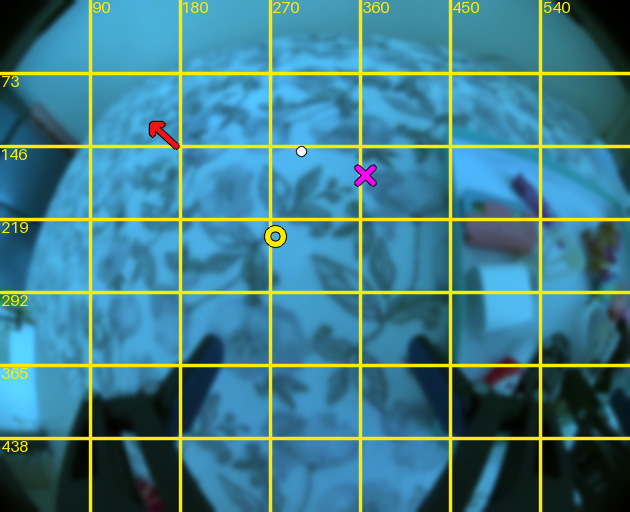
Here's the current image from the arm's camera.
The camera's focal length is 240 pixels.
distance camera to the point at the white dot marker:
20.0 centimetres.
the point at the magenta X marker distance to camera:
18.3 centimetres.
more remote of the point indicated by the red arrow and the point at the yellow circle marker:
The point indicated by the red arrow.
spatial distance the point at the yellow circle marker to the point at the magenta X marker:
8.7 centimetres.
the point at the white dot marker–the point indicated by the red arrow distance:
30.2 centimetres.
